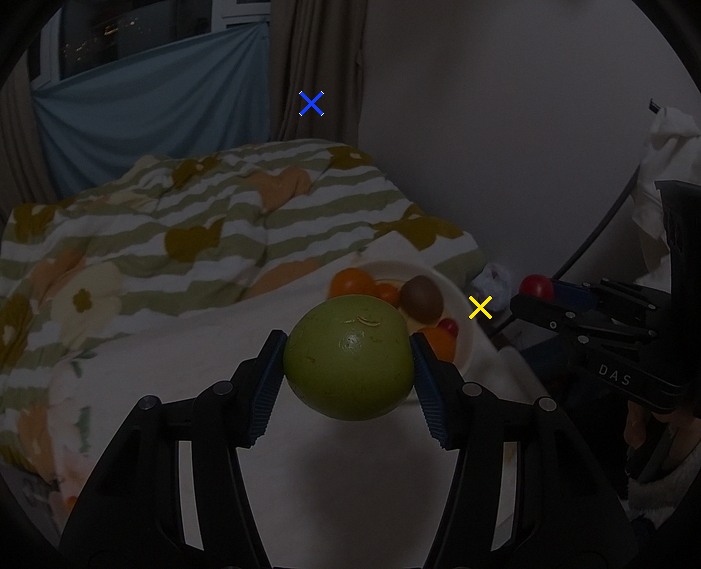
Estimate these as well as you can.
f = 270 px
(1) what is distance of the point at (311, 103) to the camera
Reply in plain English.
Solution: Close to 1180 mm.
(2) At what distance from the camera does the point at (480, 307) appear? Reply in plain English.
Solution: About 816 mm.
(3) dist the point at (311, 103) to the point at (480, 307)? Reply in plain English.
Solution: Close to 1213 mm.
